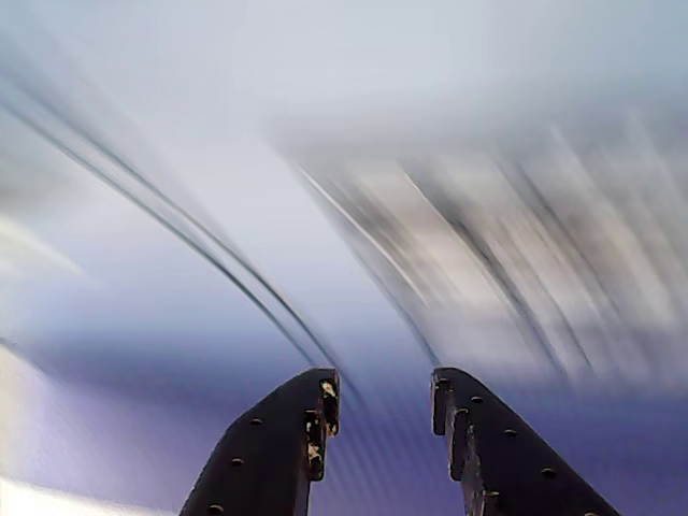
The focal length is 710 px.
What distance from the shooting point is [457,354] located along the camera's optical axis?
0.224 meters

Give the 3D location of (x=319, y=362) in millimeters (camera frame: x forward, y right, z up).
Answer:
(247, -17, -38)

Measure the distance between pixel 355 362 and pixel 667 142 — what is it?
125 millimetres

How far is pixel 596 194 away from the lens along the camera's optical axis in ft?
0.594

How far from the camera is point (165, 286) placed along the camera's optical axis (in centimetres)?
25.6

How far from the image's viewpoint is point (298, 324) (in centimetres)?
24.2

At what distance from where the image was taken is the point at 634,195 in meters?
0.177

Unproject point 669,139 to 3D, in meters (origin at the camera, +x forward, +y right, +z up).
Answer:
(0.167, 0.073, 0.028)

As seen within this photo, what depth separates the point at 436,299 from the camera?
0.216 meters

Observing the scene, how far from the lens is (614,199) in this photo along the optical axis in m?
0.180

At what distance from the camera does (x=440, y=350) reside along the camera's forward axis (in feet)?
0.742

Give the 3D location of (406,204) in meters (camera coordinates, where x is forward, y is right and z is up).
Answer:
(0.203, 0.011, 0.014)

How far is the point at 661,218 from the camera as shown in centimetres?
17.8
